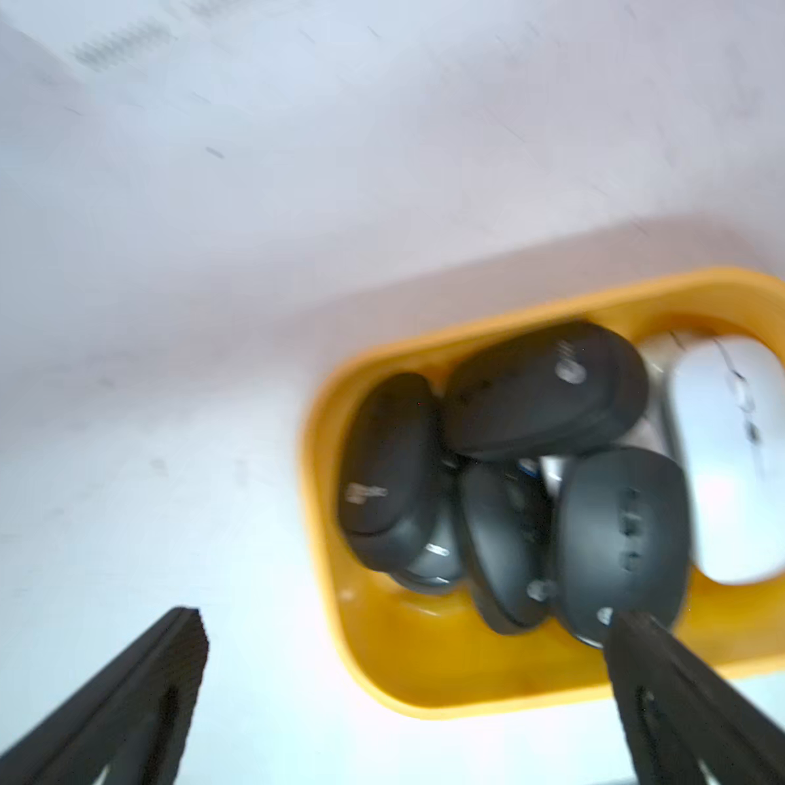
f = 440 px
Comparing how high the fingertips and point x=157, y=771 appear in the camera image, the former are higher.
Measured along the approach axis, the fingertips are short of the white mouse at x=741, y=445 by 10.5 cm.
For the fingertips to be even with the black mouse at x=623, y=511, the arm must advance 8.9 cm.
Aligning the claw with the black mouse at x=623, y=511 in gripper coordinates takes 10.0 cm right and 4.8 cm down.
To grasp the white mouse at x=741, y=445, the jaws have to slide right.
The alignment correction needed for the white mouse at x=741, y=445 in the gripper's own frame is 15.6 cm right and 2.5 cm down.
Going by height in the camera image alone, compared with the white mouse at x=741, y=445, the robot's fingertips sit lower.
